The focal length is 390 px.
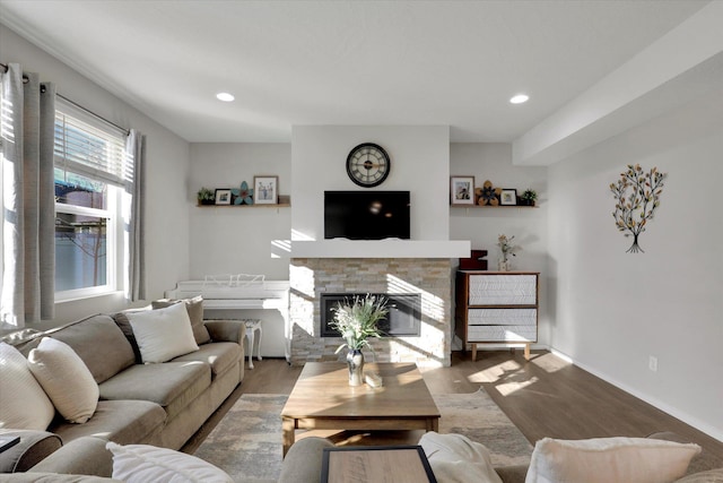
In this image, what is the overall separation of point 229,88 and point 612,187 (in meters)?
3.74

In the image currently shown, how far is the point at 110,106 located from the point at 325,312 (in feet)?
9.40

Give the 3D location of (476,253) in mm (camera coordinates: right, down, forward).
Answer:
(1444, 156, 4852)

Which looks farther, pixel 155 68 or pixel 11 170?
pixel 155 68

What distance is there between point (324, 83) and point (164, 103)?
1651 millimetres

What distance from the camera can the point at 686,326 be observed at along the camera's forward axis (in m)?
2.96

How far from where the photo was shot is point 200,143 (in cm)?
503

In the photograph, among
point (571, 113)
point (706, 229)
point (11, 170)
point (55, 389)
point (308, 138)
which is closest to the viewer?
point (55, 389)

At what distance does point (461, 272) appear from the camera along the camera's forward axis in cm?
464

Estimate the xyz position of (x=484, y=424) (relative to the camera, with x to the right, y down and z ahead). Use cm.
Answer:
(91, 136, 286)

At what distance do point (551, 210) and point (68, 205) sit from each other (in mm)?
5141

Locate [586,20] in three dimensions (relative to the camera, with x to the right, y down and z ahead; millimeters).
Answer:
(1340, -1310, 2291)

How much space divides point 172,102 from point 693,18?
399cm

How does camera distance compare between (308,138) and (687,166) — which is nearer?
(687,166)

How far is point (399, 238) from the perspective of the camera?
14.3 feet

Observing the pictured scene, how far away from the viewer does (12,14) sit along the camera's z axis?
89.8 inches

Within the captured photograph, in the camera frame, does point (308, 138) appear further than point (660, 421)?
Yes

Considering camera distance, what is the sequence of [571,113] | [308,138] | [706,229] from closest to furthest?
[706,229]
[571,113]
[308,138]

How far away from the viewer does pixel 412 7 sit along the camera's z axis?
2.19m

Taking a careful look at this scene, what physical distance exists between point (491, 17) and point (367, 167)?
7.45 feet

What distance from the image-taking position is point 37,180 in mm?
2469

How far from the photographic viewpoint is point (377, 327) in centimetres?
438

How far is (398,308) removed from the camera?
4371 mm
